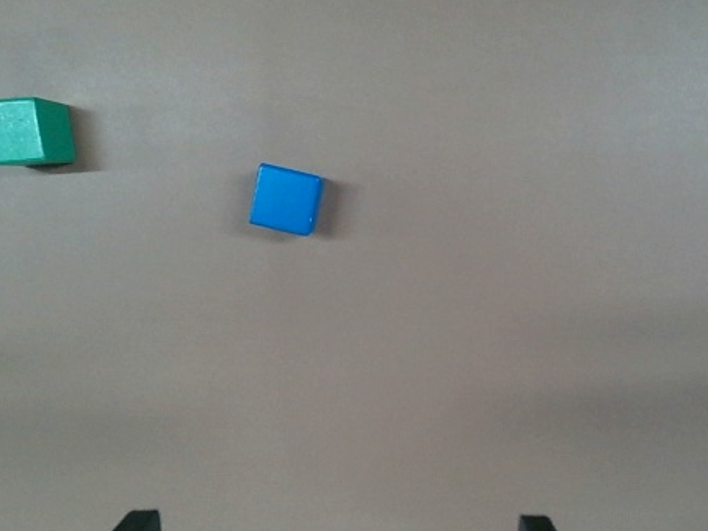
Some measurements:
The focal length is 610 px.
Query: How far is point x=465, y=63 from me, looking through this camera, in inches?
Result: 20.6 in.
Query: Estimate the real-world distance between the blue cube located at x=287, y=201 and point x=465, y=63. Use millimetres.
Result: 193 mm.
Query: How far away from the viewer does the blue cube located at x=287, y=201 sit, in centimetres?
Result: 50.1 cm.
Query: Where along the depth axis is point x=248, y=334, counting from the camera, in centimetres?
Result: 56.5 cm.
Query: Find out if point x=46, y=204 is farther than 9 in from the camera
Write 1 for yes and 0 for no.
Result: 1
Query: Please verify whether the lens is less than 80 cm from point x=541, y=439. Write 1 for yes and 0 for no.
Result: 1
